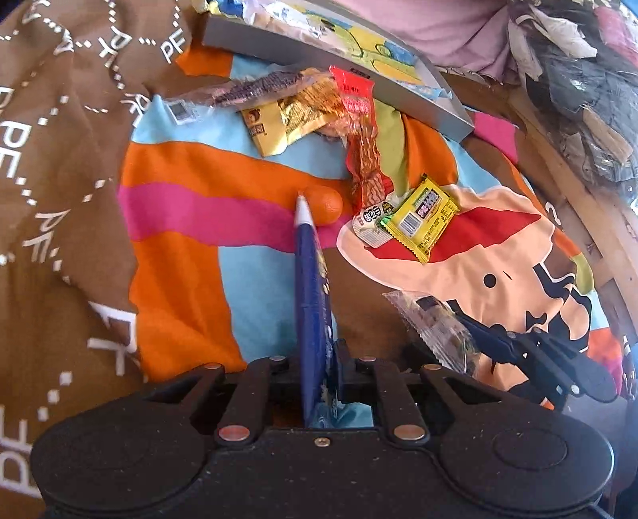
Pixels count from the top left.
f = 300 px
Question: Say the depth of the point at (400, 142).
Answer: about 0.305m

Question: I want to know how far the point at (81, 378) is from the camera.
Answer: about 0.073m

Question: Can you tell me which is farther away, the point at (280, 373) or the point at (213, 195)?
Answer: the point at (213, 195)

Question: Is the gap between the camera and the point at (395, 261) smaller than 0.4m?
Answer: yes

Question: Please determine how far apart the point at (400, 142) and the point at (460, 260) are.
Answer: about 0.146m

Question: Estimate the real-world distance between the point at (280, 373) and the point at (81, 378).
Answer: about 0.074m

